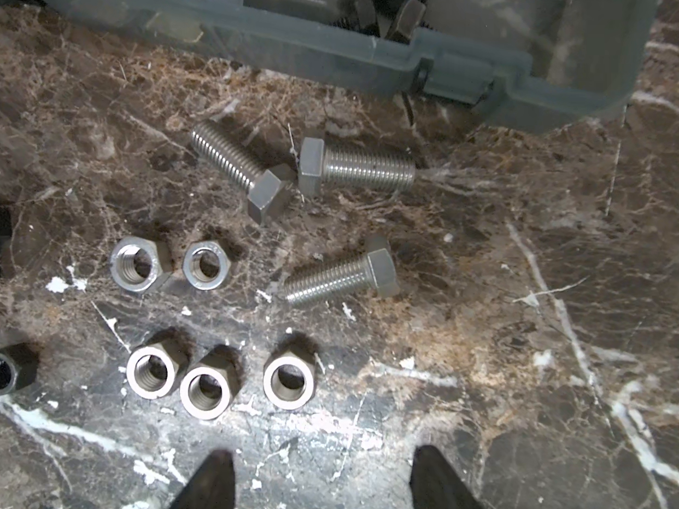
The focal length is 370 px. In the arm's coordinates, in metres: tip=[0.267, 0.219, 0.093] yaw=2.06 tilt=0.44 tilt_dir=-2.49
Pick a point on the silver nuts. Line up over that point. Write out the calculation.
Silver nuts: at (206, 387)
Where the gripper would land: (338, 366)
Offset right in the picture ≈ -0.065 m
Offset up in the picture ≈ -0.012 m
Picture right, in the arm's axes = (cos(yaw), sin(yaw)) = (cos(2.06), sin(2.06)) = (-0.470, 0.883)
Picture up, in the arm's axes = (-sin(yaw), cos(yaw)) = (-0.883, -0.470)
Move = offset right × picture right + offset up × picture up = -0.065 × (-0.470, 0.883) + (-0.012) × (-0.883, -0.470) = (0.041, -0.052) m
New position = tip + move = (0.267, 0.219) + (0.041, -0.052) = (0.308, 0.167) m
Length of the move = √(0.041² + (-0.052)²) = 0.066 m
Lined up to begin with (within 0.02 m)? 0.066 ≥ 0.02, so no
